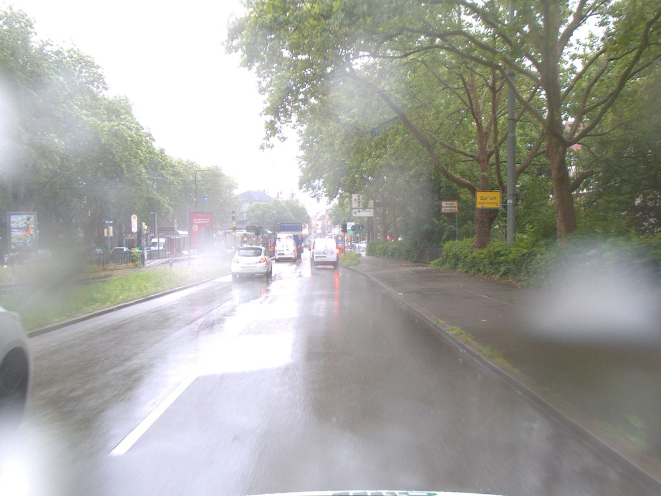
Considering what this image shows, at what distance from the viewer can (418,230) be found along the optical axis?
4507 cm

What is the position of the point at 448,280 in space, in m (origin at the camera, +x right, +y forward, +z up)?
(4.50, 25.29, -1.16)

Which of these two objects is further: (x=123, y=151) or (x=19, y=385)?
(x=123, y=151)

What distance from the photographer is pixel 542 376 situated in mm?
7317

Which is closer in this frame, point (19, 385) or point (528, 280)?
point (19, 385)

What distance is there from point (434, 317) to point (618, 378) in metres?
6.88

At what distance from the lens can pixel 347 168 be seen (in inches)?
1793

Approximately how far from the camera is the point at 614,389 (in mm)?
6526

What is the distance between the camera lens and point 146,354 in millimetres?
9401

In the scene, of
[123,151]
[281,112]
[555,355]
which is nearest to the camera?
[555,355]

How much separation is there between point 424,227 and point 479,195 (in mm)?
19725

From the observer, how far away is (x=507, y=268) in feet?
79.2

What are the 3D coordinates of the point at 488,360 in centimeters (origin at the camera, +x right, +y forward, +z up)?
(207, 871, -141)

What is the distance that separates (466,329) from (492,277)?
1436 cm

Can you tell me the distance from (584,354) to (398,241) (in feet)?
147

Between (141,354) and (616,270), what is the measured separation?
33.7ft

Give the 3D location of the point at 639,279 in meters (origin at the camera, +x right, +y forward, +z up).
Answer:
(6.41, 13.66, -0.62)

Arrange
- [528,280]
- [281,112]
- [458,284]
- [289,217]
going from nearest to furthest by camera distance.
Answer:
[528,280] → [458,284] → [281,112] → [289,217]

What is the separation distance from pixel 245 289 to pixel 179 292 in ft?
27.6

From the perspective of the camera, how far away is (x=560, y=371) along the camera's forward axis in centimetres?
750

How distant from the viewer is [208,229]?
36.1m

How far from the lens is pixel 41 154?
52.4 meters

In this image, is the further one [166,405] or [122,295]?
[122,295]
